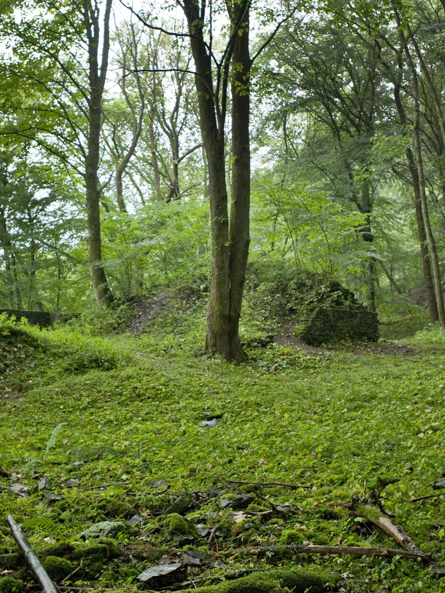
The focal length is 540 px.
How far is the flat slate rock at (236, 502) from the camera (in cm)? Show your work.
Endpoints: (218, 501), (253, 501)
Real size: about 26.9 cm
Size in pixels = 253 - 218 = 35 px
Distance = focal length * real size / size in pixels = 540 * 26.9 / 35 = 415.0 cm
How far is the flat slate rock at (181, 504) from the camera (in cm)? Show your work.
Endpoints: (168, 513), (191, 495)
Real size: about 23.2 cm
Size in pixels = sqrt((191 - 168)^2 + (513 - 495)^2) = 29 px
Distance = focal length * real size / size in pixels = 540 * 23.2 / 29 = 432.0 cm
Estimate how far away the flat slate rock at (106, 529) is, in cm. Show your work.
Endpoints: (83, 531), (126, 527)
Real size: about 30.7 cm
Size in pixels = sqrt((126 - 83)^2 + (531 - 527)^2) = 43 px
Distance = focal length * real size / size in pixels = 540 * 30.7 / 43 = 385.5 cm
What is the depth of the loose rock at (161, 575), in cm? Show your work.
Endpoints: (138, 580), (186, 568)
Real size: about 28.2 cm
Size in pixels = sqrt((186 - 138)^2 + (580 - 568)^2) = 49 px
Distance = focal length * real size / size in pixels = 540 * 28.2 / 49 = 310.8 cm
